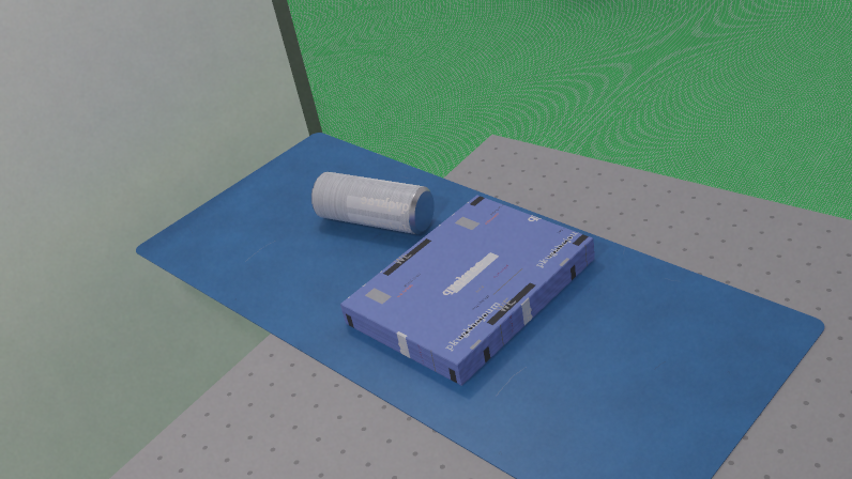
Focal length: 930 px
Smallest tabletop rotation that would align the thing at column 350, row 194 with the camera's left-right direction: 27°
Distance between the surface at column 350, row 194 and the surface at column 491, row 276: 21.0 centimeters
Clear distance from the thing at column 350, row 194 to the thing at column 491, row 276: 2.6 centimeters
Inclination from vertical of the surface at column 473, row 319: 90°
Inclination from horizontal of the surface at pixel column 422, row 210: 90°
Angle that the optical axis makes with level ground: 37°
